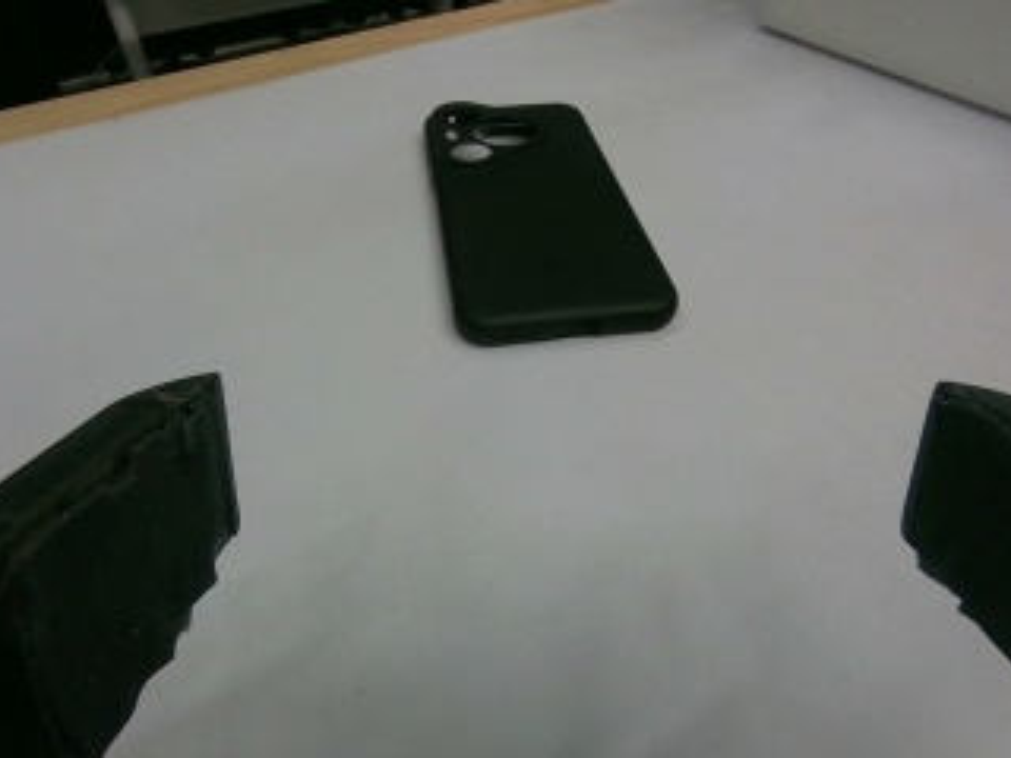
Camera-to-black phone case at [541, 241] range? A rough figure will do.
Approximately 257 millimetres
